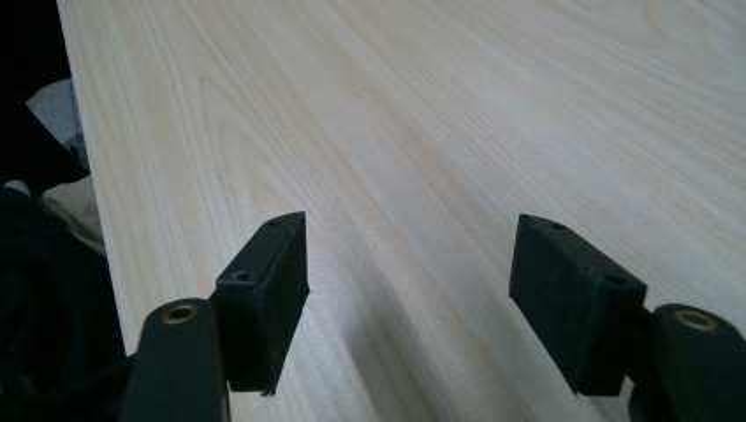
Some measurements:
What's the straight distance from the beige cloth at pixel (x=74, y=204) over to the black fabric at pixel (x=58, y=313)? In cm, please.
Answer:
12 centimetres.
